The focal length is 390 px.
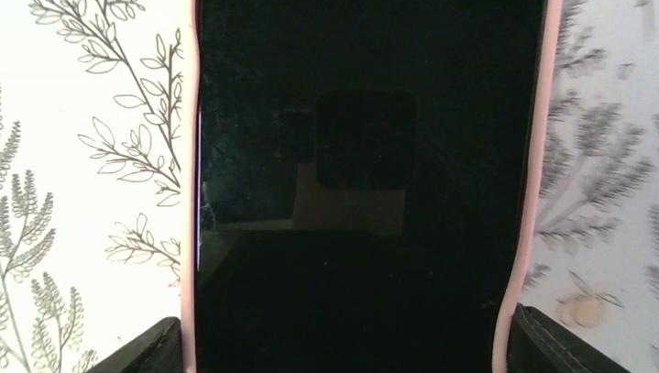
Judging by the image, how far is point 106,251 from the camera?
10.3cm

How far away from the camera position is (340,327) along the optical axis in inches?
3.92

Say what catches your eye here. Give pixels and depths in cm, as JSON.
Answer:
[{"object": "phone", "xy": [361, 156], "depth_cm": 9.5}, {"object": "pink case", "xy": [189, 247], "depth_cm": 9.9}]

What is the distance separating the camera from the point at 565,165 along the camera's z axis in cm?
10.5

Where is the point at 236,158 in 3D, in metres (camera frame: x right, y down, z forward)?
(-0.022, -0.007, 0.095)

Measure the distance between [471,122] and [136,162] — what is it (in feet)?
0.28

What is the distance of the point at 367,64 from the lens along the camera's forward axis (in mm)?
93

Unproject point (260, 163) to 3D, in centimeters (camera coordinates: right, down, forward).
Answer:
(-1.7, -0.5, 9.6)

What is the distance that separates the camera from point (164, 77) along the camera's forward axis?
3.85 inches

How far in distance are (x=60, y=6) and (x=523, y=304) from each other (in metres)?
0.14

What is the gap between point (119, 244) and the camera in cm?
10.3

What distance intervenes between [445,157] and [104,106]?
8.5 cm

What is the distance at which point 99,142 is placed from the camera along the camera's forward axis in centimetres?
9.9

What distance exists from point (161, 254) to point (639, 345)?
0.14m

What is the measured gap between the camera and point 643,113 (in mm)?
104
